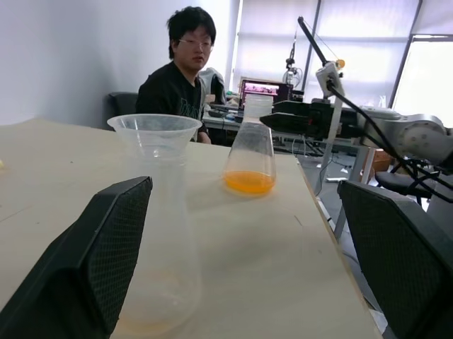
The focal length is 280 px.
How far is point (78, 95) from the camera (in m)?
0.901
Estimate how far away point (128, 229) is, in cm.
7.7
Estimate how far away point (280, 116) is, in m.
0.374
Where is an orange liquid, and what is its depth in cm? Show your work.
Location: (245, 181)
Edges: (225, 182), (274, 182)
Span in pixels = 274 - 225 = 49 px
Physical span ~ 8.0 cm
Distance from the camera = focal length * physical span / span in pixels = 280 * 8.0 / 49 = 45.7 cm
